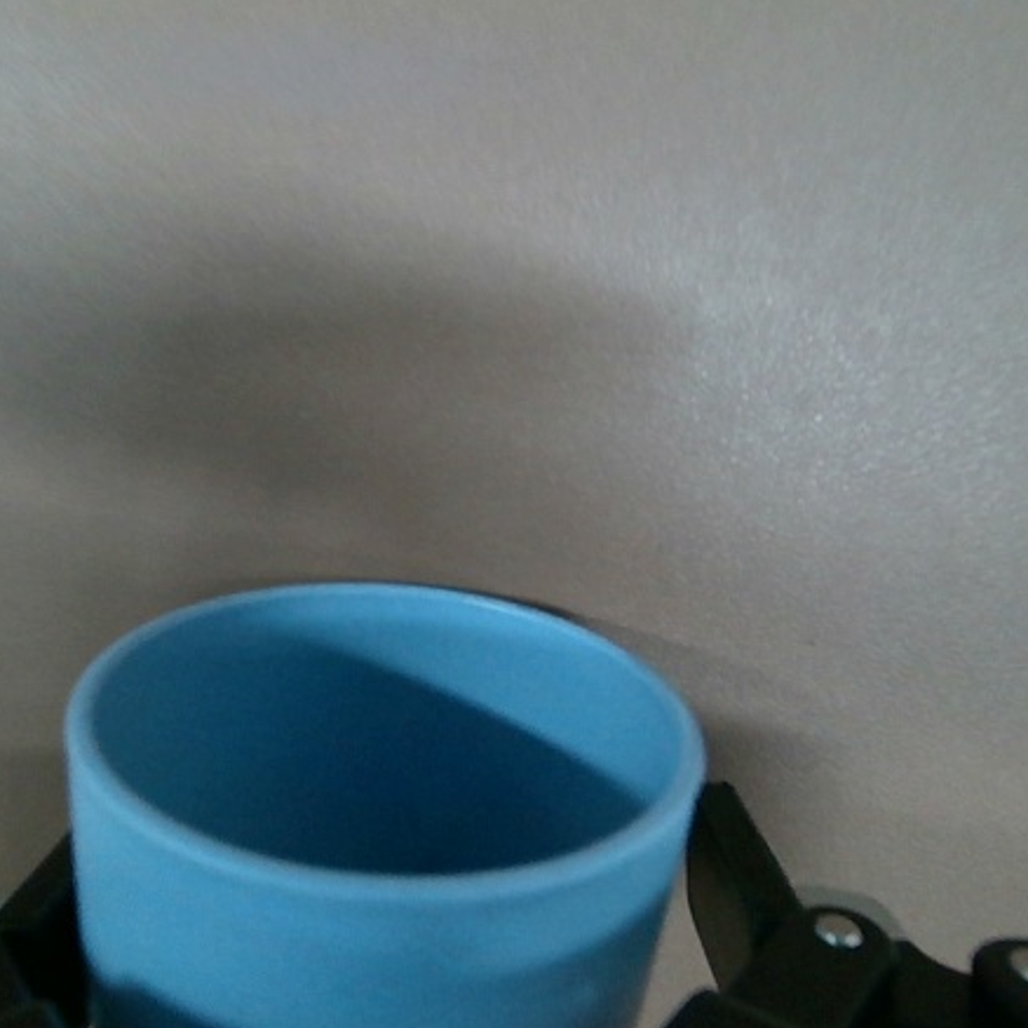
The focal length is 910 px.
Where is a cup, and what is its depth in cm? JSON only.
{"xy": [379, 810], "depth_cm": 15.9}
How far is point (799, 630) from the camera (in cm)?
15.3
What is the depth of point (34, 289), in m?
0.15
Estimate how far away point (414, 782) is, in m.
0.16
